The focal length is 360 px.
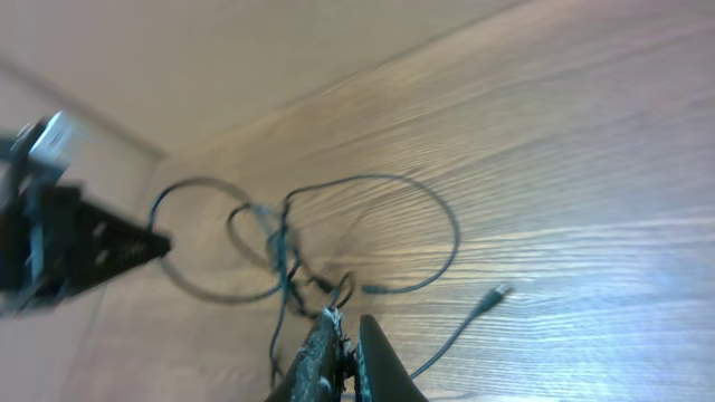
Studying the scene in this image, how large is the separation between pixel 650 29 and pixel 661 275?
0.293 m

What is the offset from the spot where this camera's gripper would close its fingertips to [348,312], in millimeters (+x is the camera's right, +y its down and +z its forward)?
(-8, 115, 385)

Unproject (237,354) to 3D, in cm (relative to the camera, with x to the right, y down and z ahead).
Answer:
(-18.0, 24.0, 55.6)

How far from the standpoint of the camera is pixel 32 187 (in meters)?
0.239

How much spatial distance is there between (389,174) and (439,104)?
0.435 ft

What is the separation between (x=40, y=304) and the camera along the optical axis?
0.243 metres

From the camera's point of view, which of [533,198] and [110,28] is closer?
[533,198]

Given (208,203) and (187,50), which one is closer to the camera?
(187,50)

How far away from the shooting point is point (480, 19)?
1.899 ft

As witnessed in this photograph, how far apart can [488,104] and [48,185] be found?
0.484 metres

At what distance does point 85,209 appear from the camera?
9.98 inches

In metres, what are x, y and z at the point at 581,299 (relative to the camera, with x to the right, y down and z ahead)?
(0.216, 0.096, 0.342)

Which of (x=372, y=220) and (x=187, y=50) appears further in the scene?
(x=187, y=50)

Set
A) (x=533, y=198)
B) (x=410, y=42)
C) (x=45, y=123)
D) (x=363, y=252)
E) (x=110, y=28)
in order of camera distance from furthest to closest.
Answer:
(x=110, y=28), (x=410, y=42), (x=363, y=252), (x=533, y=198), (x=45, y=123)

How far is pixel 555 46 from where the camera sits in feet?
1.576

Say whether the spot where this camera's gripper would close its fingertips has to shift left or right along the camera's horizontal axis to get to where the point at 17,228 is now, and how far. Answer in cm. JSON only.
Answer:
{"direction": "left", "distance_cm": 21.0}

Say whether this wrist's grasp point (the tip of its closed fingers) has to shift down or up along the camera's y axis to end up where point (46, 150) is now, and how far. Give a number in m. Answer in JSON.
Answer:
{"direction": "up", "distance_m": 0.070}

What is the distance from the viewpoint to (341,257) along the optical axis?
0.527m

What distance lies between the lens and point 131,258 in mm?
279

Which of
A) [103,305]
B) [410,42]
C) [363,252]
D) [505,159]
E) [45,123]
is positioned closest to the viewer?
[45,123]

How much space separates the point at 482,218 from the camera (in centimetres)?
43.4

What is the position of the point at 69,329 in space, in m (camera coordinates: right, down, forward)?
(-0.659, 0.304, 0.831)

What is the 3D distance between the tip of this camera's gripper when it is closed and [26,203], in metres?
0.255

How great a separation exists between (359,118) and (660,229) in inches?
17.61

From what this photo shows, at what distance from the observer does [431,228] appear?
0.465 metres

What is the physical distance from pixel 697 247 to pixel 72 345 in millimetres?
1121

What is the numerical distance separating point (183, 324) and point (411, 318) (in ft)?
1.500
